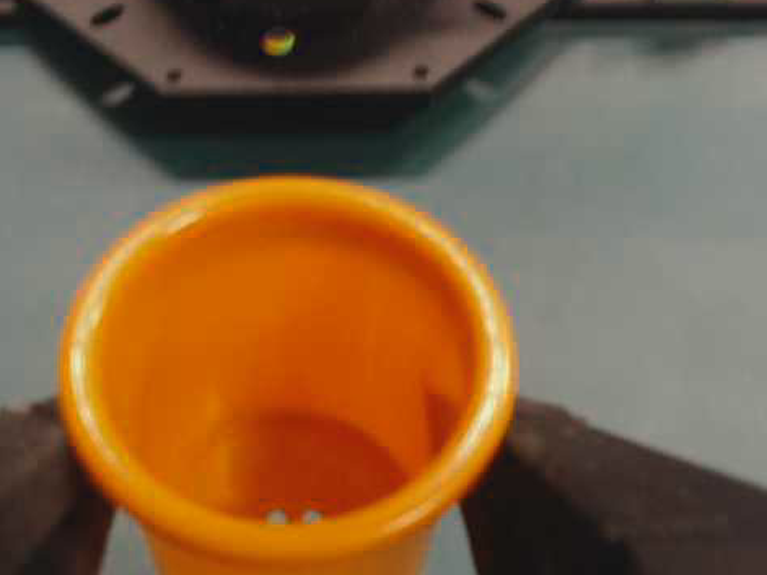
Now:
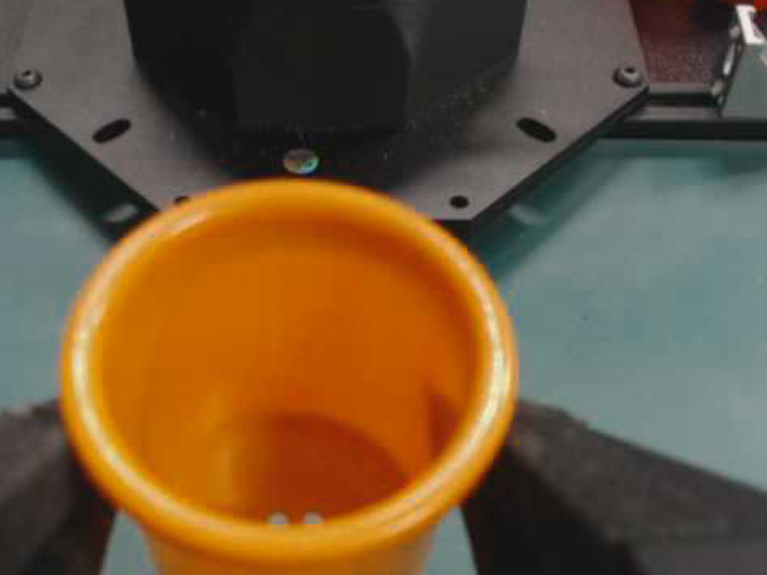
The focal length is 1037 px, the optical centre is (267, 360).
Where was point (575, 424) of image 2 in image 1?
on the gripper
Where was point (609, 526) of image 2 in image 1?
on the gripper
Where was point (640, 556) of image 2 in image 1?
on the gripper
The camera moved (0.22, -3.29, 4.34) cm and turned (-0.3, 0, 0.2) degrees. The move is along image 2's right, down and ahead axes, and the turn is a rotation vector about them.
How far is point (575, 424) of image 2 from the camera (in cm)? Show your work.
Match in image 1: it moves with the camera, so can't triangulate
Depth by eye ≈ 13.1 cm
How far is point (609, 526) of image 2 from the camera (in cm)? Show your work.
Match in image 1: it moves with the camera, so can't triangulate
Depth by eye ≈ 9.7 cm
